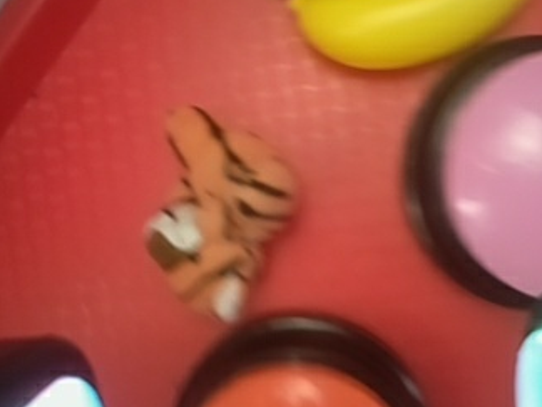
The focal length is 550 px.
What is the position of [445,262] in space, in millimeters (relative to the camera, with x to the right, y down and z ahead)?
(54, 19, 170)

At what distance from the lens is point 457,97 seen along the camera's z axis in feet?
0.52

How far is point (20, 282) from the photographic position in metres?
0.20

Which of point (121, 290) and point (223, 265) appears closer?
point (223, 265)

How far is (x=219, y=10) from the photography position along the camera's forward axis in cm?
18.8

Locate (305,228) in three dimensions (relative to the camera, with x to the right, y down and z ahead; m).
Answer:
(0.011, 0.009, 0.189)

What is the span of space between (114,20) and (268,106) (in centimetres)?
6.2

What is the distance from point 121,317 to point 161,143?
0.06m

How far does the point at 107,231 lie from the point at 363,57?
0.348 ft

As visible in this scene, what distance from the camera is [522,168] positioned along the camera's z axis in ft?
0.49

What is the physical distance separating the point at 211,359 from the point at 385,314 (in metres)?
0.06

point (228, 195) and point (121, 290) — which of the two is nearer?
point (228, 195)

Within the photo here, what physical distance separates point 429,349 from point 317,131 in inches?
3.28

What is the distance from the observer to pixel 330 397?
16.2 cm

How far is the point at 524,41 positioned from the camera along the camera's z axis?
0.16 metres

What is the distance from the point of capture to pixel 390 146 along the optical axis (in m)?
0.18

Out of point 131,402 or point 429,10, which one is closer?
point 429,10

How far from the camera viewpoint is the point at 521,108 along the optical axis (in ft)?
0.49

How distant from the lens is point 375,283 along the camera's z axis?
0.19m

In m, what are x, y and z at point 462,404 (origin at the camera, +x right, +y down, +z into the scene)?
(0.065, 0.069, 0.185)

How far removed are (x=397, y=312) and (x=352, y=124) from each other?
6.5 cm
